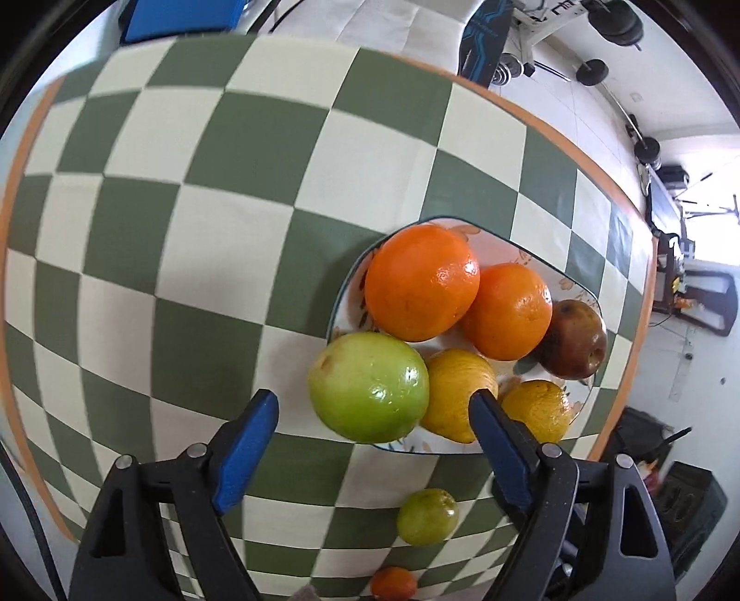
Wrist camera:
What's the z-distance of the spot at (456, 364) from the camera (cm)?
Its depth is about 15.6cm.
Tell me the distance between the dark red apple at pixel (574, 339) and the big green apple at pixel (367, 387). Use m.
Around 0.164m, point to point.
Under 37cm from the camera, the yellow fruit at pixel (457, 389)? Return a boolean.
True
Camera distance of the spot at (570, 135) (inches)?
It's roughly 42.8in from the lens.
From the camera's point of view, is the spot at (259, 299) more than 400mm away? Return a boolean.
False
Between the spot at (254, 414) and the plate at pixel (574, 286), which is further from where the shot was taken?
The plate at pixel (574, 286) is farther.
